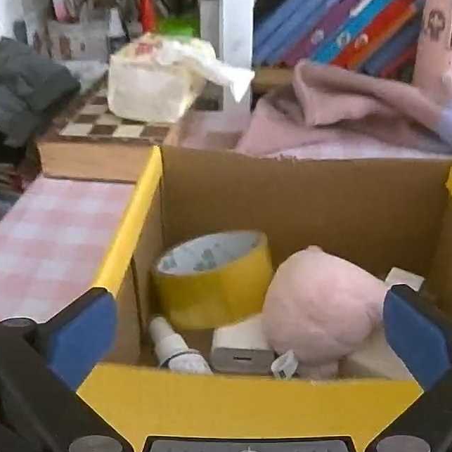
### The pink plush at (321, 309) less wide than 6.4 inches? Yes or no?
yes

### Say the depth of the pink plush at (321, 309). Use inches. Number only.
12.0

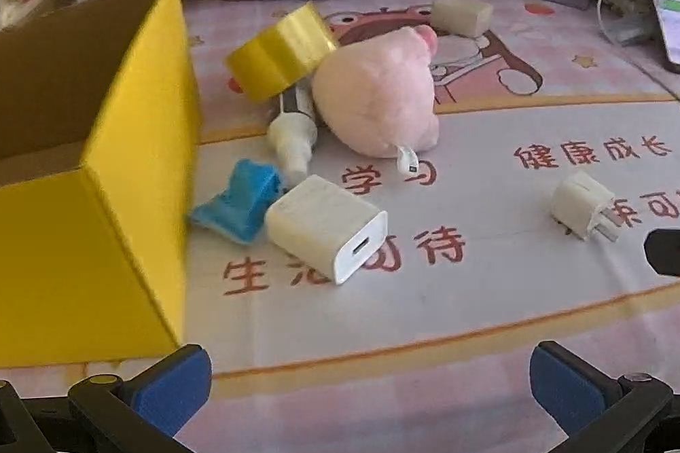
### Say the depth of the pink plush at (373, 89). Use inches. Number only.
11.3

